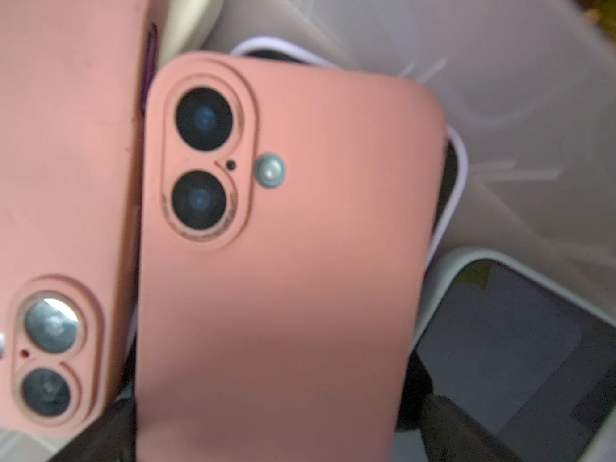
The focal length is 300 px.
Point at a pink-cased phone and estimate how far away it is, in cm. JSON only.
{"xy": [294, 158], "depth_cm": 7.3}
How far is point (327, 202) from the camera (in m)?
0.07
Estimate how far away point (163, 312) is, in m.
0.08
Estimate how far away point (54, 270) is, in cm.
7.7
